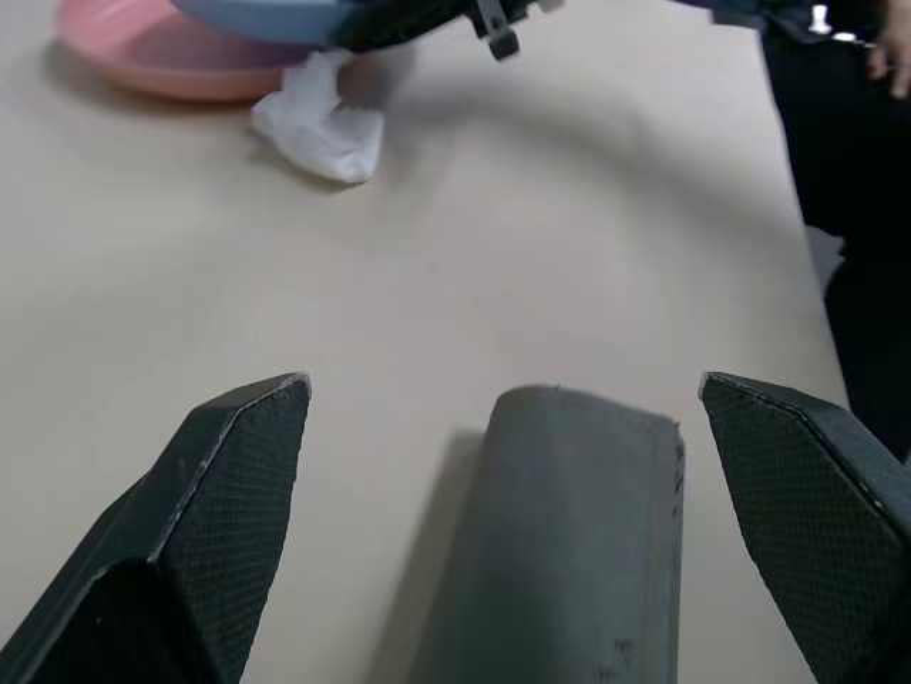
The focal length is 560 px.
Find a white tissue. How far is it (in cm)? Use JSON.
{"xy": [323, 136], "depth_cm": 27.1}
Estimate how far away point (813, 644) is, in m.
0.070
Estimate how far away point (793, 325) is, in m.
0.243
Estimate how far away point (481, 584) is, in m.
0.136
